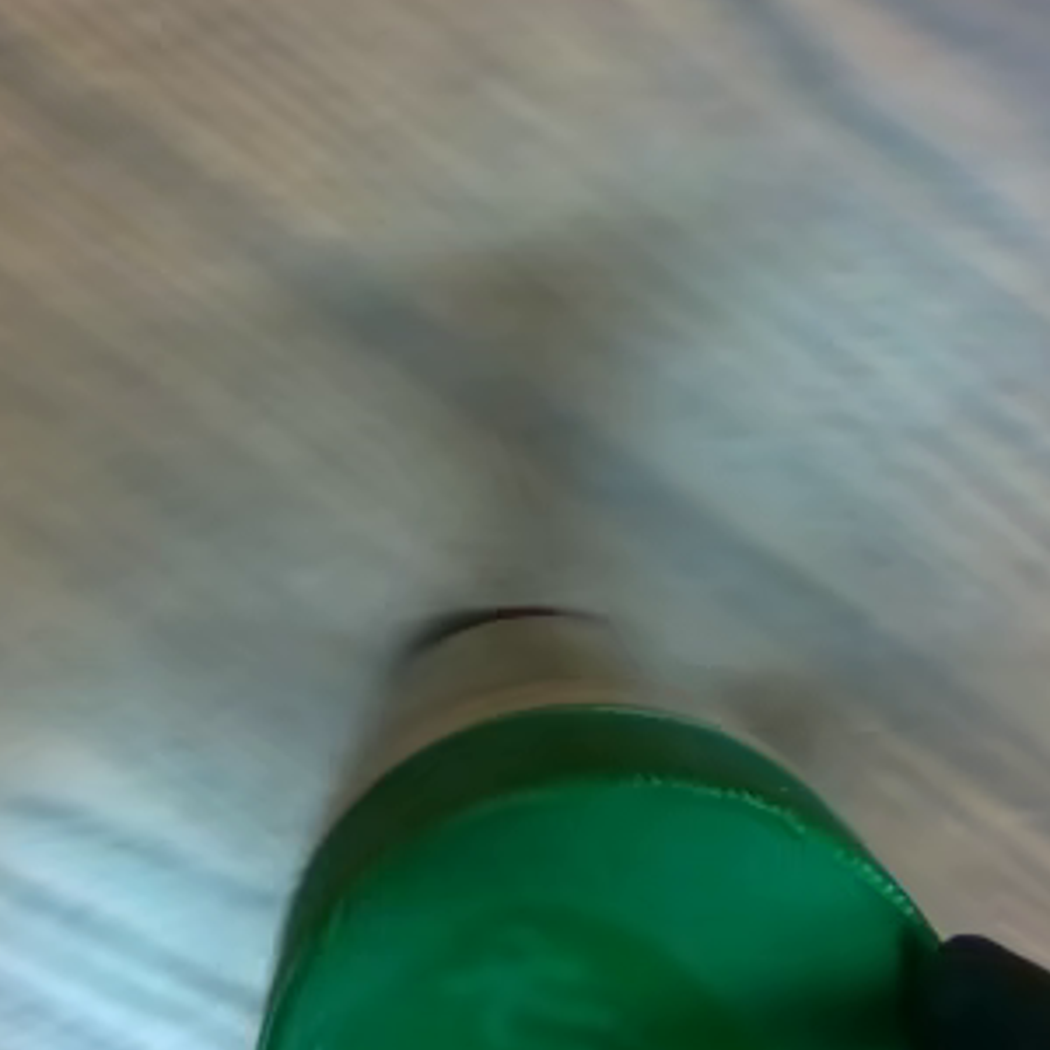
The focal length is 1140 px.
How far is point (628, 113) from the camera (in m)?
0.169
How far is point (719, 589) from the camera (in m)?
0.178
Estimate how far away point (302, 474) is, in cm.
18.5
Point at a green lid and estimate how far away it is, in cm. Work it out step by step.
Location: (607, 932)
Endpoints: (281, 957), (908, 957)
Span in the image = 908 - 281 = 627 px
Real span ≈ 5.2 cm
Distance = focal length × real span / span in the image = 1140 × 5.2 / 627 = 9.5 cm
